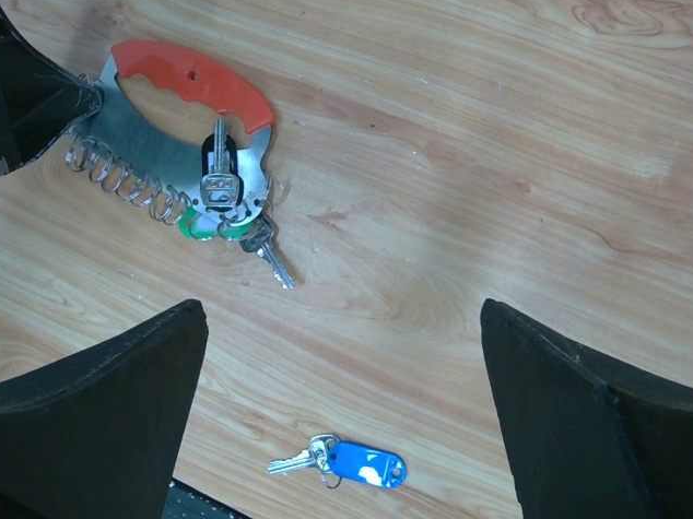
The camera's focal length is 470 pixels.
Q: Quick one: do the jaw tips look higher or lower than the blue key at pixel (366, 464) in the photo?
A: Higher.
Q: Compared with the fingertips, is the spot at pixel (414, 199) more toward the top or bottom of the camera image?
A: Top.
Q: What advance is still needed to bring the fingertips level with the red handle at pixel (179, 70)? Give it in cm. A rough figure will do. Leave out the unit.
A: 19
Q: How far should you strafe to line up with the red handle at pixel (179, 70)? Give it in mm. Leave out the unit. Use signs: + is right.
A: -97
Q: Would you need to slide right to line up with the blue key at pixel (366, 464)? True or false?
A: True.
